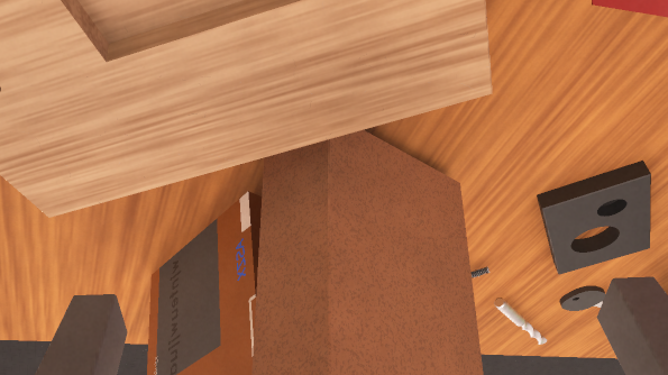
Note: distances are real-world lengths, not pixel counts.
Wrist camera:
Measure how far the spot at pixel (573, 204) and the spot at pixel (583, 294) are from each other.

0.113 meters

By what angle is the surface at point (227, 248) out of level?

90°

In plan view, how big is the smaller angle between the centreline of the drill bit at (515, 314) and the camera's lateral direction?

57°

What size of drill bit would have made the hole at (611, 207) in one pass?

0.014 meters

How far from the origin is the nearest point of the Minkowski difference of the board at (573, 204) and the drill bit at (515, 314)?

0.040 meters

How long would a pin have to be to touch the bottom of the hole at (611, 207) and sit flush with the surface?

0.006 meters

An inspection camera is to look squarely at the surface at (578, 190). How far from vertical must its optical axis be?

89°

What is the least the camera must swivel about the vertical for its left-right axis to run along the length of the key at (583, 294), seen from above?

36°

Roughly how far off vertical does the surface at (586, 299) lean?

90°

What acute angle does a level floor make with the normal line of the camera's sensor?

37°

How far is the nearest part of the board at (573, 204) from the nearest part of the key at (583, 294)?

0.042 meters

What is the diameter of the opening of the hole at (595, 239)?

0.024 meters

